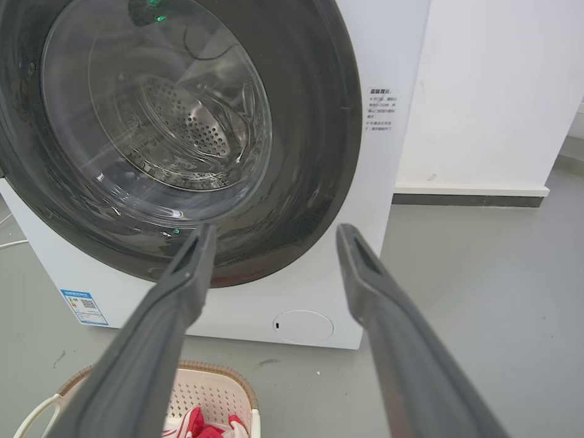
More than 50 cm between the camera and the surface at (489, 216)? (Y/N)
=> Y
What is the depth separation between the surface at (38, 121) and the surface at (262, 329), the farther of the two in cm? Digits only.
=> 23.4
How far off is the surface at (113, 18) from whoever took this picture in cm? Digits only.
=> 33.6
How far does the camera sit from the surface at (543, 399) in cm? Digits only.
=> 57.9
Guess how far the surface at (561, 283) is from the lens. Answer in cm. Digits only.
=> 80.8
